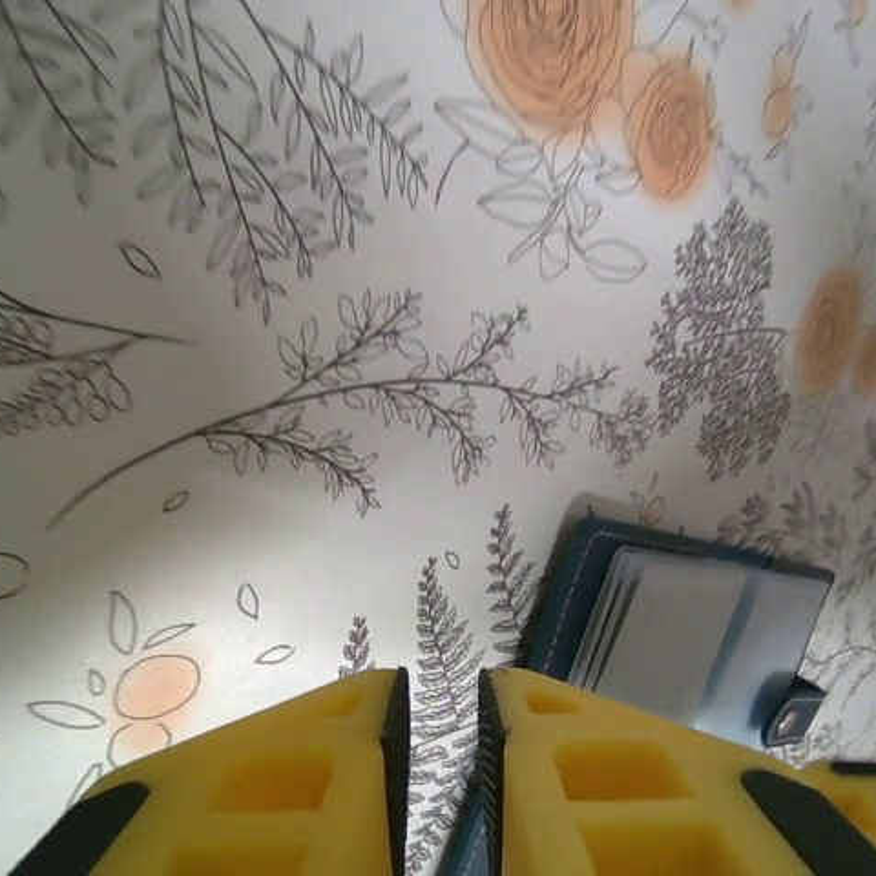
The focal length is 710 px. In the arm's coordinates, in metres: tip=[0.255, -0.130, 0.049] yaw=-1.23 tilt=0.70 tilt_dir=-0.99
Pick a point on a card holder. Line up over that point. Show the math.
Card holder: pixel (690, 630)
Going straight down, the gripper lands at: (306, 594)
Offset right in the picture ~ 0.106 m
Offset up in the picture ~ -0.045 m
Picture right, in the arm's axes = (cos(yaw), sin(yaw)) = (cos(-1.23), sin(-1.23)) = (0.334, -0.942)
Picture up, in the arm's axes = (-sin(yaw), cos(yaw)) = (0.942, 0.334)
Move = offset right * picture right + offset up * picture up = 0.106 * (0.334, -0.942) + (-0.045) * (0.942, 0.334) = (-0.007, -0.115) m
Goal = tip + move = (0.255, -0.130) + (-0.007, -0.115) = (0.248, -0.245) m
Distance to move = sqrt((-0.007)**2 + (-0.115)**2) = 0.115 m
Already lined up (within 0.02 m)? 0.115 >= 0.02, so no
